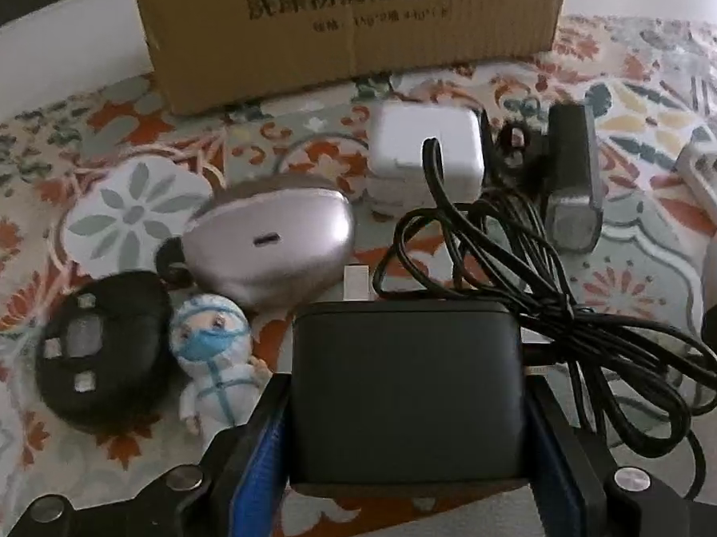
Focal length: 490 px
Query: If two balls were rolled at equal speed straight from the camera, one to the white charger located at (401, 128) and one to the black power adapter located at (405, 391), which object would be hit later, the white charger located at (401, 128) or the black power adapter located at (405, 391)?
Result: the white charger
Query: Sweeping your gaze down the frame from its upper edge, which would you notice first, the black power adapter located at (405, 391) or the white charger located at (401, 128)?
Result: the white charger
